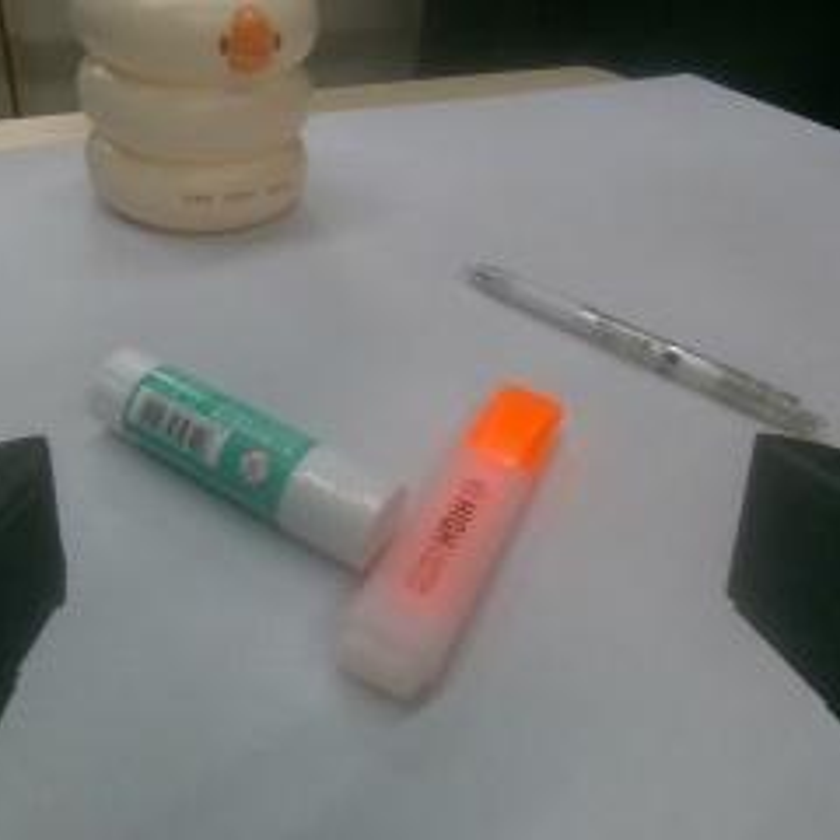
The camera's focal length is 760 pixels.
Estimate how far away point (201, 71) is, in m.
0.292
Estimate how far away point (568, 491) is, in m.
0.240
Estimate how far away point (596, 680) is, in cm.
18.9
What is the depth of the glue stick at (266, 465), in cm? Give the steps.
Real span ≈ 9.6 cm
Endpoints: (103, 372), (389, 535)
Apparent span = √((389 - 103)² + (535 - 372)²) = 329 px
Depth = focal length × real span / apparent span = 760 × 9.6 / 329 = 22.2 cm
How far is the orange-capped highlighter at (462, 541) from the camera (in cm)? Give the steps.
Real span ≈ 2.3 cm
Endpoints: (418, 518), (495, 559)
Apparent span = √((495 - 418)² + (559 - 518)²) = 87 px
Depth = focal length × real span / apparent span = 760 × 2.3 / 87 = 20.1 cm
